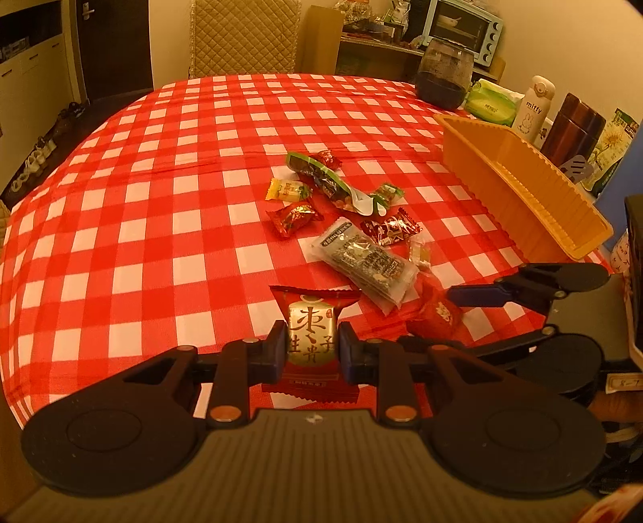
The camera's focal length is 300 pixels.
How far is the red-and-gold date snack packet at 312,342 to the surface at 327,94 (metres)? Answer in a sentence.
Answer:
The real-world distance between the red-and-gold date snack packet at 312,342 and the surface at 327,94 is approximately 0.504 m.
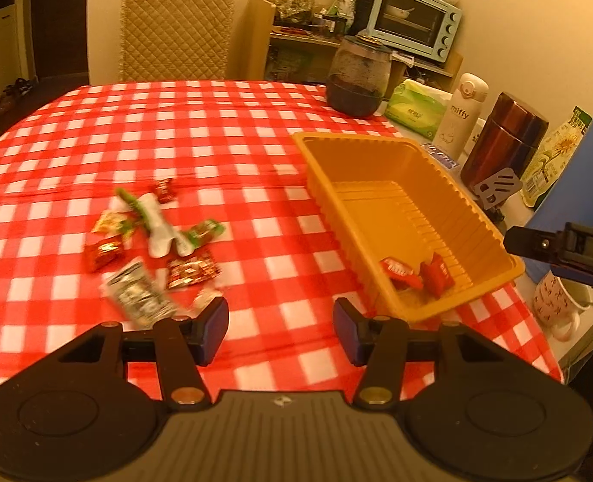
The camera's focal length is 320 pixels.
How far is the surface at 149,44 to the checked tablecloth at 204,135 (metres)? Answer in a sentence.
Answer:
The real-world distance between the surface at 149,44 and the checked tablecloth at 204,135 is approximately 0.820 m.
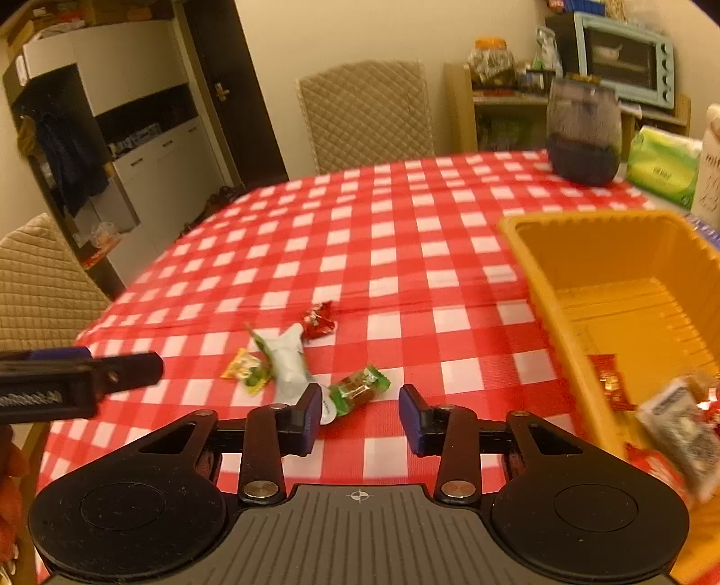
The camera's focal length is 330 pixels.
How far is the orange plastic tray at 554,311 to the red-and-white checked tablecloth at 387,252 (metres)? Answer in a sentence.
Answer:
The real-world distance between the orange plastic tray at 554,311 and the red-and-white checked tablecloth at 387,252 is approximately 0.215 m.
